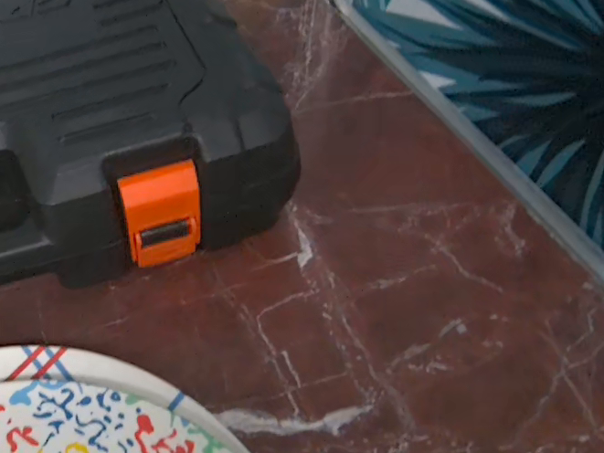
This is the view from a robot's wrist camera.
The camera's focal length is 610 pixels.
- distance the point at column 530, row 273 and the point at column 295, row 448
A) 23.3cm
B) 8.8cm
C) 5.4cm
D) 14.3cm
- D)
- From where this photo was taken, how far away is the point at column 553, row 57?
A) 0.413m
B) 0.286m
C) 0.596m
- A)
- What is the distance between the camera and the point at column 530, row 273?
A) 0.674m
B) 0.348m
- B)
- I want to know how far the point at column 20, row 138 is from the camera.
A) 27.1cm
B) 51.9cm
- A)
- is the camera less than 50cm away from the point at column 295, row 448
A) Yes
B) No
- A)
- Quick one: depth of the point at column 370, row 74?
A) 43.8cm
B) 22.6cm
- A)
